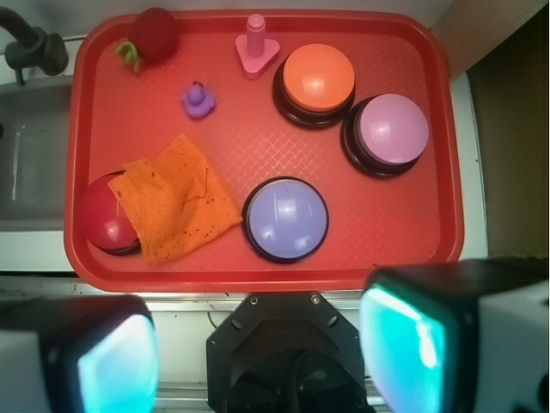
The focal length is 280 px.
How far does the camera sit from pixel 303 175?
11.72 inches

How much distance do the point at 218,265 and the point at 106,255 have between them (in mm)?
118

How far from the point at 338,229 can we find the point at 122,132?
25.1cm

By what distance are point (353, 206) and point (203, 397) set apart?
0.252m

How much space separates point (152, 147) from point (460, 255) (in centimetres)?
34.4

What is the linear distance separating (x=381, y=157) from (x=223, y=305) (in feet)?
0.709

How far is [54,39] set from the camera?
0.284 m

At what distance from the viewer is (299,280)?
0.917 feet

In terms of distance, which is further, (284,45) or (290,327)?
(284,45)

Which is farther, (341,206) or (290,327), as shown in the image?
(341,206)

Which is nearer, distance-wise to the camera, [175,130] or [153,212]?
[153,212]

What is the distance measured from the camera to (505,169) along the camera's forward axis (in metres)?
0.280

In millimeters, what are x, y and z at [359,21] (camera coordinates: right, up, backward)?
(109, 209, -300)

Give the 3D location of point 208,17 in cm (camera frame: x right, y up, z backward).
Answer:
(-5.7, 20.9, -29.6)

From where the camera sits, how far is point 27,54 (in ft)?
0.885

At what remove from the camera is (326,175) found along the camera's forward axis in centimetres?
29.8

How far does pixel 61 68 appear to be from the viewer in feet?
1.008

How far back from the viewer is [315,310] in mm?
276

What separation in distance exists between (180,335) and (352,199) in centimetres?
22.9

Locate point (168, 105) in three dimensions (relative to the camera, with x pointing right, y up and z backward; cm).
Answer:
(-10.1, 11.3, -30.2)

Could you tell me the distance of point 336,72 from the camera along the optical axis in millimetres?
268
